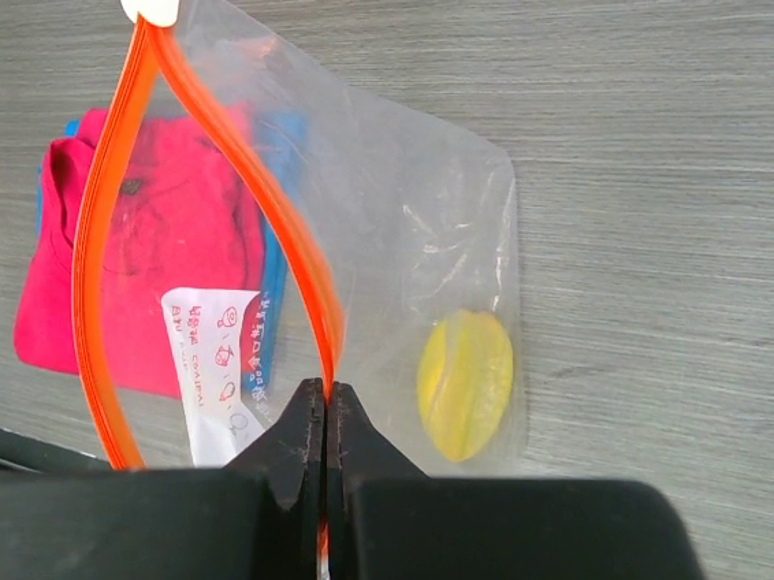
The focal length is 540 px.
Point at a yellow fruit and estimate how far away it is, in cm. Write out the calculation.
Position in the image: (465, 368)
Edges: (464, 311), (464, 458)
Span in pixels = 458 − 311 = 147 px
Actual span ≈ 10.2 cm
Depth = focal length × actual span ÷ span in pixels = 540 × 10.2 ÷ 147 = 37.5 cm
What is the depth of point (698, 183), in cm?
32.5
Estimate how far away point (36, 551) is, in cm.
3.2
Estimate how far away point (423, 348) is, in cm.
37.6
